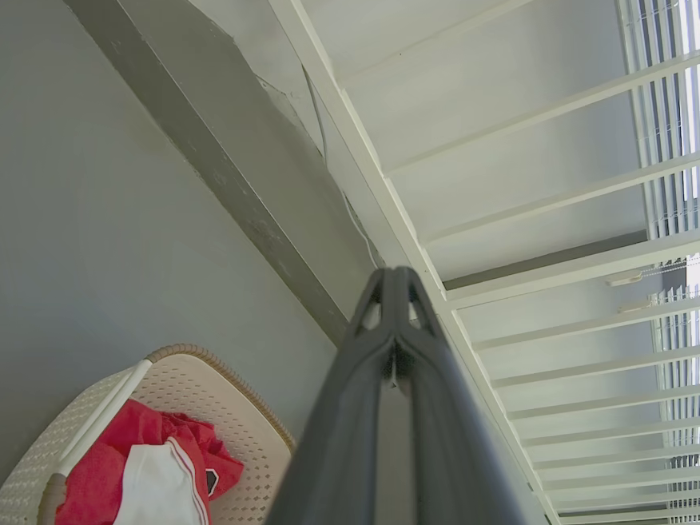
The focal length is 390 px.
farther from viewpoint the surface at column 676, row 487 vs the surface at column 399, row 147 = The surface at column 676, row 487.
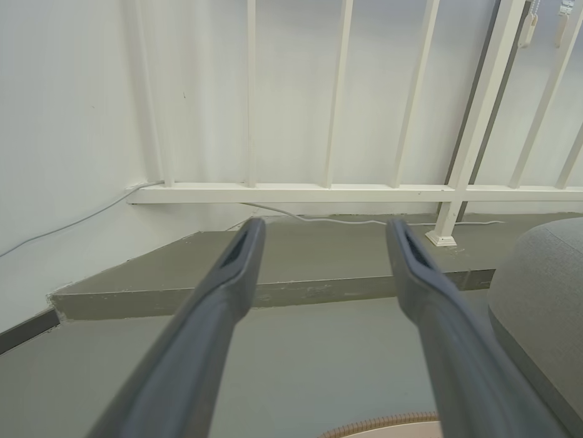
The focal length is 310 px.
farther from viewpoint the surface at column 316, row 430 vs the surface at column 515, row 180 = The surface at column 515, row 180.
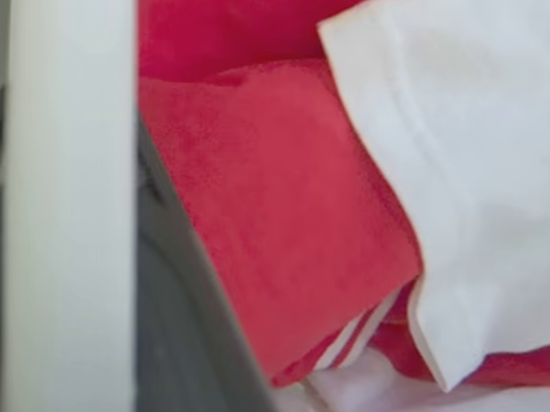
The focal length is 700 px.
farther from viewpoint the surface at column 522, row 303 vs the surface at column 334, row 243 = The surface at column 522, row 303.
